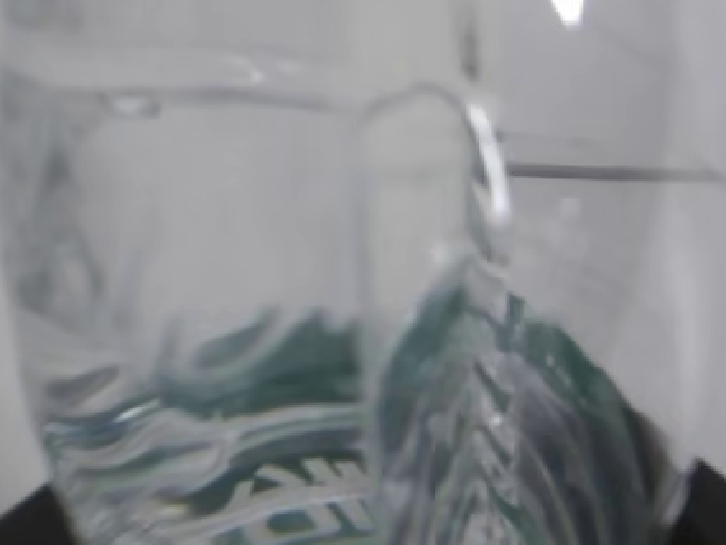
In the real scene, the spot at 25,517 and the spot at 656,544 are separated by 6 centimetres, point to point.
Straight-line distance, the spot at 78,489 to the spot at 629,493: 6 centimetres.
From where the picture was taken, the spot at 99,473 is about 9 centimetres away.
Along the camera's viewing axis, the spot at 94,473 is 9 centimetres out.
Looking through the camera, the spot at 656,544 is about 8 centimetres away.
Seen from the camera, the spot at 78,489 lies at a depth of 9 centimetres.
